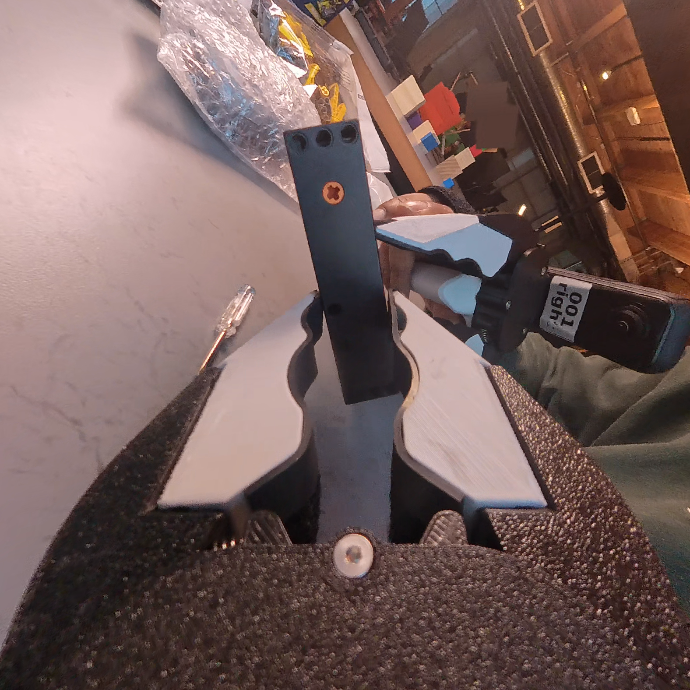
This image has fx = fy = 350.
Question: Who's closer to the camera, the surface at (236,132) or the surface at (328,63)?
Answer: The surface at (236,132)

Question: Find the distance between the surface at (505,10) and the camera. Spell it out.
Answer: Four thousand two hundred ninety-two millimetres

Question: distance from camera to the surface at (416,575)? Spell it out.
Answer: Fifty-one millimetres

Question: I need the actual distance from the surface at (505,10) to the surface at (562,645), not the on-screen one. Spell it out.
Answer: Six thousand four hundred forty-one millimetres

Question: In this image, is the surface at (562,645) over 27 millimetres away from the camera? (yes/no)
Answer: Yes

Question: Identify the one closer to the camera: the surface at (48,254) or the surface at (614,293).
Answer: The surface at (48,254)

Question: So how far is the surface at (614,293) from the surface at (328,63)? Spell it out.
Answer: Three hundred ninety-four millimetres

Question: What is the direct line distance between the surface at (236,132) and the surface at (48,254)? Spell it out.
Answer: One hundred fifty-one millimetres

